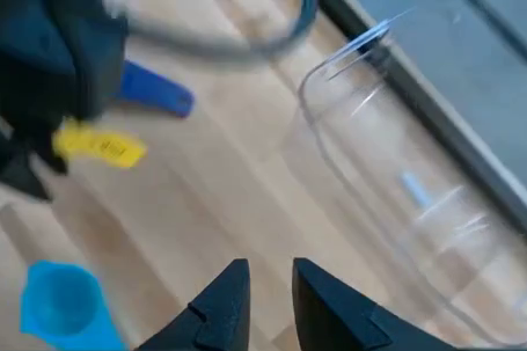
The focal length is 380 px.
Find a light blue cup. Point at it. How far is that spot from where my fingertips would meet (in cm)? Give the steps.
Where the fingertips would meet: pixel (273, 273), depth ~ 10.9 cm
Light blue cup: pixel (65, 316), depth ~ 32.1 cm
Forward = object depth - fingertip depth = 32.1 - 10.9 = 21.2 cm
Right of the fingertips ~ -15.7 cm
Down from the fingertips ~ 7.3 cm
Total distance = sqrt(forward**2 + right**2 + down**2) = sqrt(21.2**2 + (-15.7)**2 + 7.3**2) = 27.4 cm
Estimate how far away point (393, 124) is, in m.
0.41
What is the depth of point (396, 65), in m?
0.41
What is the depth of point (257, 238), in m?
0.36
